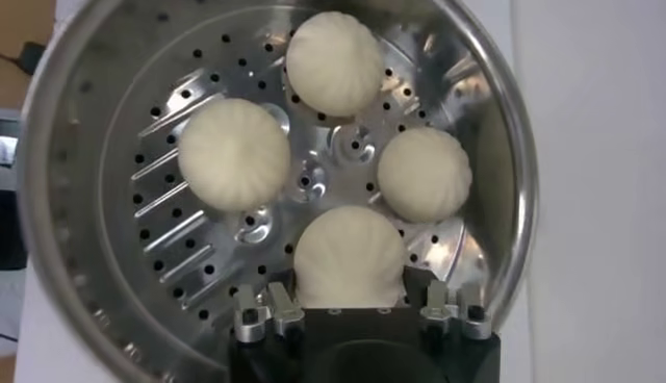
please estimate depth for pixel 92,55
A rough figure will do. The depth is 0.19m.
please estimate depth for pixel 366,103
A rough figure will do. The depth is 0.26m.
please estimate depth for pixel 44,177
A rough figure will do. The depth is 0.17m.
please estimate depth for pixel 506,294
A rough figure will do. The depth is 0.21m.
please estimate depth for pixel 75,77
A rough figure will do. The depth is 0.18m.
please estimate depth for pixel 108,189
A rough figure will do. The depth is 0.23m.
